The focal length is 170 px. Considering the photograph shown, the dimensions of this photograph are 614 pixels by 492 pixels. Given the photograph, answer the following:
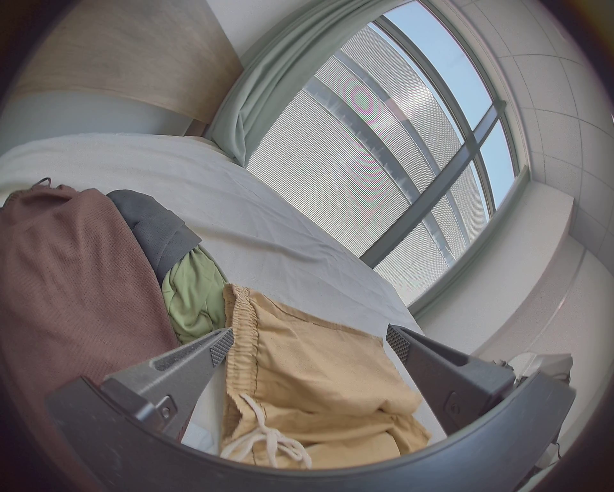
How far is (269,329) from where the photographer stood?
17.2 cm

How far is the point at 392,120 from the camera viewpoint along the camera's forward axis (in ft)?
3.151

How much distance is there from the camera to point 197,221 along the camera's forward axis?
0.280 m

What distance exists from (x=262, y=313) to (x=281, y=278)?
0.606ft

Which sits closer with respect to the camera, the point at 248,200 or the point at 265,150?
the point at 248,200

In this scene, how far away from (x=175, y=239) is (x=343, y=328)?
1.240 feet

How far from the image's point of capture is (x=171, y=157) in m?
0.377

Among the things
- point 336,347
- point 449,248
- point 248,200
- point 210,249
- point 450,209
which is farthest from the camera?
point 449,248

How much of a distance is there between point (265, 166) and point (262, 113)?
33.5cm

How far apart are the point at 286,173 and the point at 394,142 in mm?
859

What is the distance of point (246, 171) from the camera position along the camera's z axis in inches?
34.87

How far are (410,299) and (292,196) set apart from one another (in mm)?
1815

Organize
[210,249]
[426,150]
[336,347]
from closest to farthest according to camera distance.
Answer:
1. [210,249]
2. [336,347]
3. [426,150]

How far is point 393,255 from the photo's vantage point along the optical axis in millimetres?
1428

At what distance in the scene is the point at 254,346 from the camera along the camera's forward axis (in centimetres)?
14.6

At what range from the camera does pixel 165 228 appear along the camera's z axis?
167 millimetres

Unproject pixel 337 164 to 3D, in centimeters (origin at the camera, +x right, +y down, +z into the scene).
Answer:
(21.6, -57.3, 107.5)

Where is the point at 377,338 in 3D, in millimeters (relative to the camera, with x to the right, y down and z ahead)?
(216, 279, 442)

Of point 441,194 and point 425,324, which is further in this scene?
point 425,324

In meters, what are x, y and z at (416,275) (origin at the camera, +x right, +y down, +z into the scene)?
(1.212, 0.324, 1.609)

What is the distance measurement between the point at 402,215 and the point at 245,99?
1.473 m

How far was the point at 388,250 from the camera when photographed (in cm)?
137.3

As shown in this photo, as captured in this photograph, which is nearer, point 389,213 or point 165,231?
point 165,231
